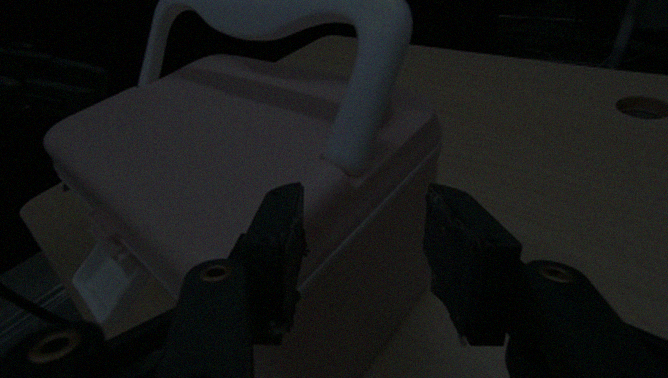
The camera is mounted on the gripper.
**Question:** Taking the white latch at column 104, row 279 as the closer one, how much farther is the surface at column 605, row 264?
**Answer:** Around 70 millimetres

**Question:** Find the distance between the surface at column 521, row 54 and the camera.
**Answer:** Around 1828 millimetres

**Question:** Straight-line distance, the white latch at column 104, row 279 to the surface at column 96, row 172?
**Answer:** Around 57 millimetres

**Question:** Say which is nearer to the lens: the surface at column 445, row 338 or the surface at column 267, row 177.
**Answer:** The surface at column 267, row 177

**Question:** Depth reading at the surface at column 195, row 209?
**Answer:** Around 139 millimetres

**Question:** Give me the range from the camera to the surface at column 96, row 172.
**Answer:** Around 180 millimetres

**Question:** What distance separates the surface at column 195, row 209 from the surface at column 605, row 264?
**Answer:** Around 280 millimetres

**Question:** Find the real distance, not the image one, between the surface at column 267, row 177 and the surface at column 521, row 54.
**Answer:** Around 2049 millimetres

